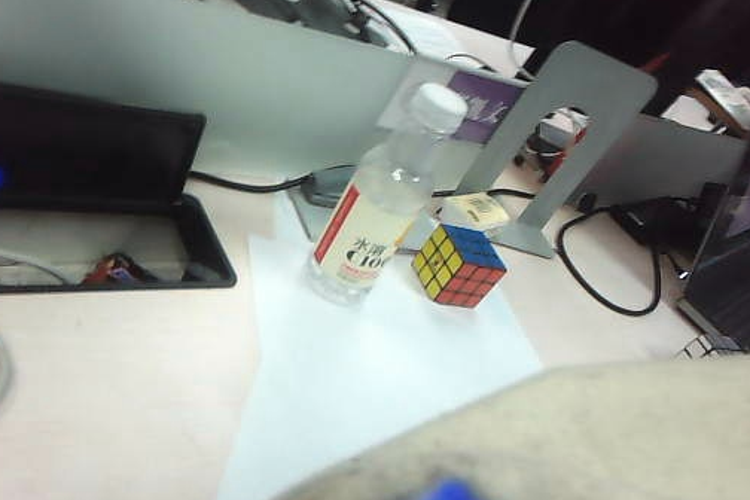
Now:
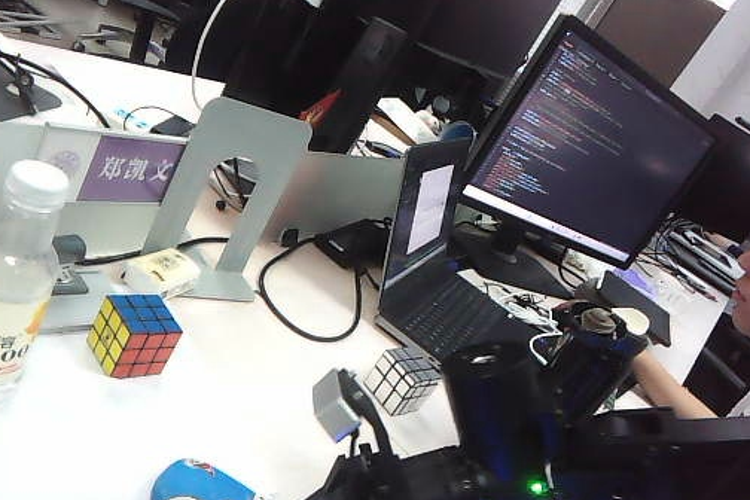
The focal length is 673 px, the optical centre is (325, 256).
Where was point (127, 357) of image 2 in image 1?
[453, 285]
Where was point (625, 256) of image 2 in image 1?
out of view
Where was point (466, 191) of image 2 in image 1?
out of view
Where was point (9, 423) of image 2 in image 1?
[357, 321]
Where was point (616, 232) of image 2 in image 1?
out of view
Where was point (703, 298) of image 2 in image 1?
out of view
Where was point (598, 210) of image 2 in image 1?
out of view
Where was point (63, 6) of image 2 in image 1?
out of view
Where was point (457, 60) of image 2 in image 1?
out of view
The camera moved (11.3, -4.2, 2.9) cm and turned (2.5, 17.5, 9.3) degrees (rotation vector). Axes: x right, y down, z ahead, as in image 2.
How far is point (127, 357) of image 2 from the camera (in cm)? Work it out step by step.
In image 1: (453, 285)
Lens distortion: small
Corrected for the turn = (453, 285) rotated by (-2.5, -17.5, -9.3) degrees = (252, 310)
Parallax in x = 252 - 127 = 125 px
Pixels from centre = 252 - 325 = -73 px
Depth = (focal length · move right - pixels from centre · move ahead) / parallax = (673 · 11.3 - (-73) · 2.9) / 125 = (7604.9 - (-211.7)) / 125 = 7816.6 / 125 = 62.5 cm
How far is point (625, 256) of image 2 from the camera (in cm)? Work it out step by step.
In image 1: out of view, so can't triangulate
Estimated depth ≈ 167.7 cm
